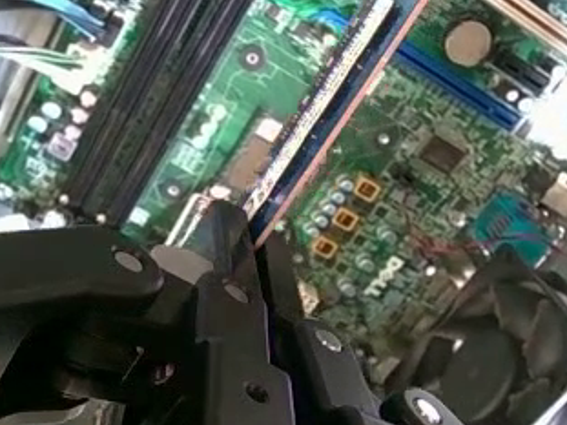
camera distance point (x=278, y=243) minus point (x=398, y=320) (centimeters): -24.8
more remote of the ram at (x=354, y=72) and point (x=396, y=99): point (x=396, y=99)
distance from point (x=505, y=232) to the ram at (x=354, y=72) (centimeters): 24.8
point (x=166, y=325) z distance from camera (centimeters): 11.0
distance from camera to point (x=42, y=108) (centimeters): 32.9
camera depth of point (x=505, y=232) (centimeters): 37.6
